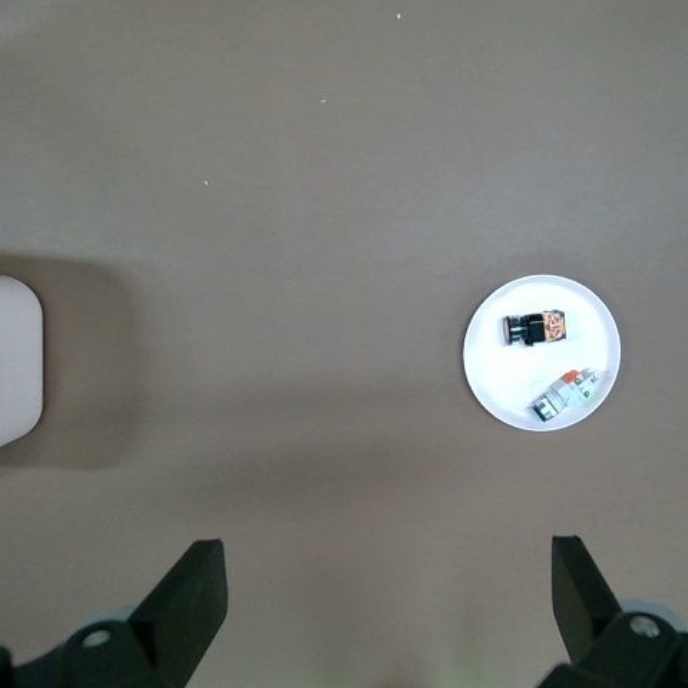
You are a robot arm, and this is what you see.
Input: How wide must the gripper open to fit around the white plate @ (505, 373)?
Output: ~185 mm.
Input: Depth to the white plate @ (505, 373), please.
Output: ~665 mm.
